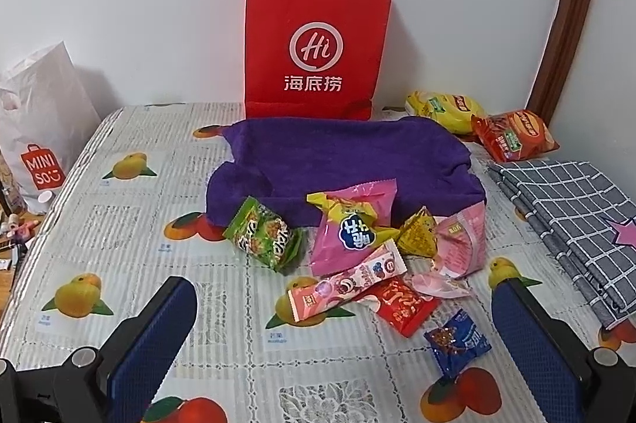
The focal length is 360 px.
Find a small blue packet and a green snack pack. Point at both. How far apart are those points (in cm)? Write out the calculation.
Small blue packet: pixel (456, 343), depth: about 30.3 cm
Green snack pack: pixel (254, 230), depth: about 36.3 cm
Gap in the image plane: about 22.4 cm
Depth gap = 36.3 - 30.3 = 6.0 cm
Total distance = sqrt(gap in the image plane^2 + depth gap^2) = sqrt(22.4^2 + 6.0^2) = 23.2 cm
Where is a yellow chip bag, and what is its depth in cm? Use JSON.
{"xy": [453, 111], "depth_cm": 68.4}
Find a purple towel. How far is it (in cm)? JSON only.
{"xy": [284, 158], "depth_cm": 53.9}
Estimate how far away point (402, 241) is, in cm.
39.8
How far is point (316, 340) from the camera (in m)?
0.307
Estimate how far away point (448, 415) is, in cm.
25.4
